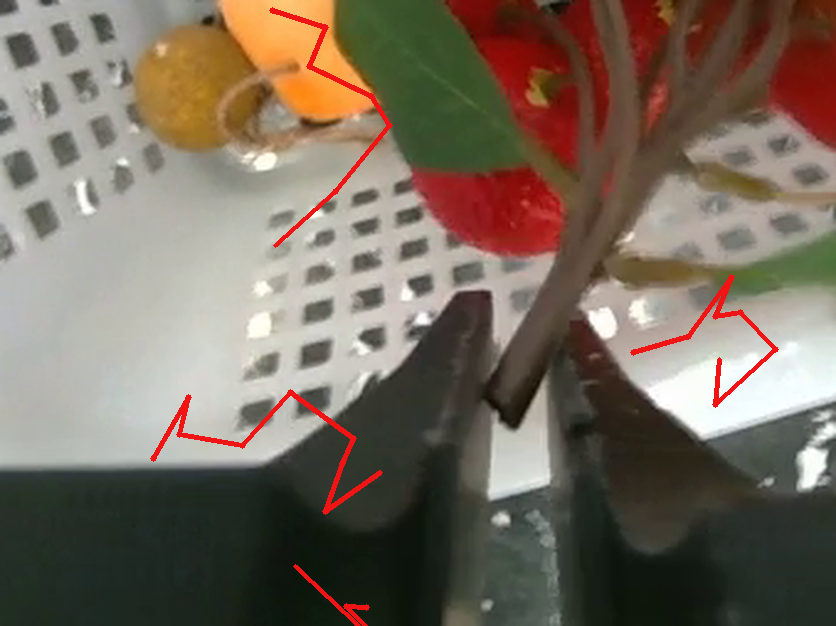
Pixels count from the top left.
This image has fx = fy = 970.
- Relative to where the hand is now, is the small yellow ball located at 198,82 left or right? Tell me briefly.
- From what I can see, left.
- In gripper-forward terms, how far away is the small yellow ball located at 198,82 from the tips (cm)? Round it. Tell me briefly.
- 7 cm forward.
